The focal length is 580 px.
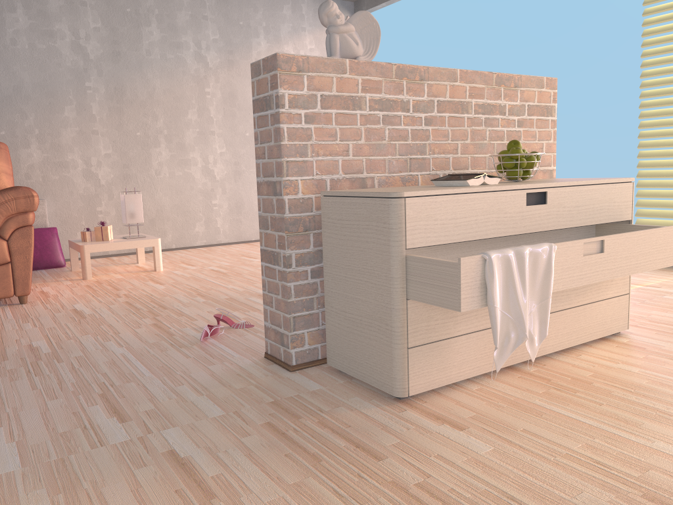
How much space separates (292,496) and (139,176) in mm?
4482

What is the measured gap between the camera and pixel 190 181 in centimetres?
547

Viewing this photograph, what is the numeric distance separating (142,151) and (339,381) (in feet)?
13.0

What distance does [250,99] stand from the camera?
18.8ft

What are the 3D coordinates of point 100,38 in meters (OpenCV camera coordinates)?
(-2.00, -1.81, 4.93)

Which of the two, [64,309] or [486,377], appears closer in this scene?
[486,377]

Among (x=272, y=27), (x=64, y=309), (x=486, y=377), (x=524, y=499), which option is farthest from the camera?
(x=272, y=27)

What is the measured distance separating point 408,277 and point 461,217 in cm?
26

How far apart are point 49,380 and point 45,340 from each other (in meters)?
0.56

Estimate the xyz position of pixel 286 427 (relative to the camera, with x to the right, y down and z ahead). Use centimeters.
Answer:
(-13, 47, 156)

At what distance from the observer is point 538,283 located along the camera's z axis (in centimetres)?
163

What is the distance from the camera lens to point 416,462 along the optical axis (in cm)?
135

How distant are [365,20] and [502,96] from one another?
0.71 metres

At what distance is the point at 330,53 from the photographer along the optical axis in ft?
6.82

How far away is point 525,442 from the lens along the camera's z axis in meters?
1.43

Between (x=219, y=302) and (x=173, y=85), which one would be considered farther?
(x=173, y=85)

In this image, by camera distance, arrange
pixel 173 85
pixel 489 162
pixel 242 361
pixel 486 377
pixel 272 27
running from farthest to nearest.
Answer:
1. pixel 272 27
2. pixel 173 85
3. pixel 489 162
4. pixel 242 361
5. pixel 486 377

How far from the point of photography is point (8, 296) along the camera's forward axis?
3.21 meters

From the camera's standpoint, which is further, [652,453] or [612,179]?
[612,179]

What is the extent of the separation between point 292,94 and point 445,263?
796mm

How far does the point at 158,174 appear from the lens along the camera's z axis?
5.30 meters

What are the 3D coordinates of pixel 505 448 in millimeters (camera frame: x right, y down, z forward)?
(406, 471, 1405)

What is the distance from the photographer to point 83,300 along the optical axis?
10.9 feet
